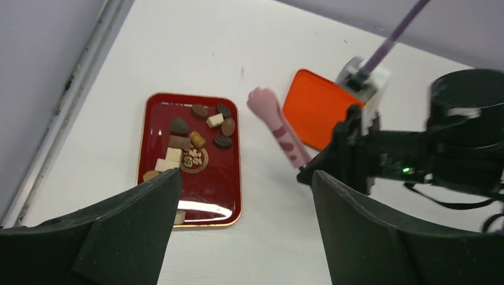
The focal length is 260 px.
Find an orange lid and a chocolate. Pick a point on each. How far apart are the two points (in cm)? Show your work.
Orange lid: pixel (319, 101), depth ~ 58.3 cm
Chocolate: pixel (179, 127), depth ~ 45.1 cm
Gap in the image plane ~ 28.7 cm
Depth gap = 58.3 - 45.1 = 13.2 cm
Straight-line distance = sqrt(gap in the image plane**2 + depth gap**2) = sqrt(28.7**2 + 13.2**2) = 31.6 cm
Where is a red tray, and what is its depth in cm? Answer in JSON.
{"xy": [210, 198], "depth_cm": 43.6}
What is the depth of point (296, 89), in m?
0.58
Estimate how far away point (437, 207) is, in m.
0.55
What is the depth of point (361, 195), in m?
0.10
